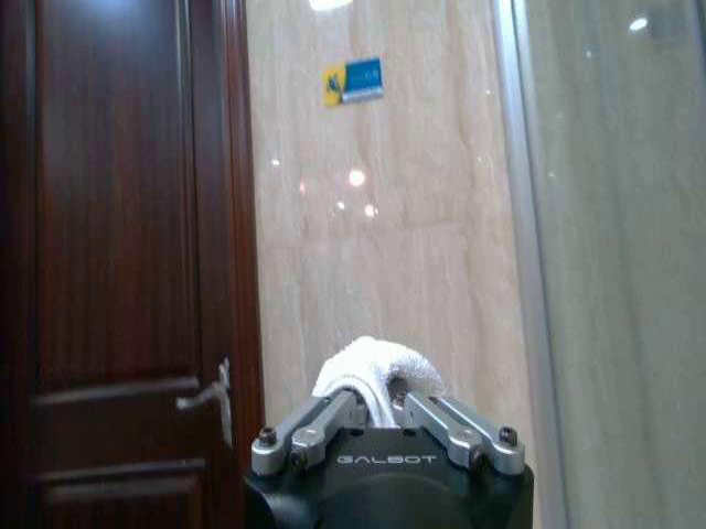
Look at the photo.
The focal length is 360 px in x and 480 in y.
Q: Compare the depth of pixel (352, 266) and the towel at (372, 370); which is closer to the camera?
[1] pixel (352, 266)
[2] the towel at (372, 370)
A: 2
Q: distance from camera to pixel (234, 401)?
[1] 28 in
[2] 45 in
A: 1
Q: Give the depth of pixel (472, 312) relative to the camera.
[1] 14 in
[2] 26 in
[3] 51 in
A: 2
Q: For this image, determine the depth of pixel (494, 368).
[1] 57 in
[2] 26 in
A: 2
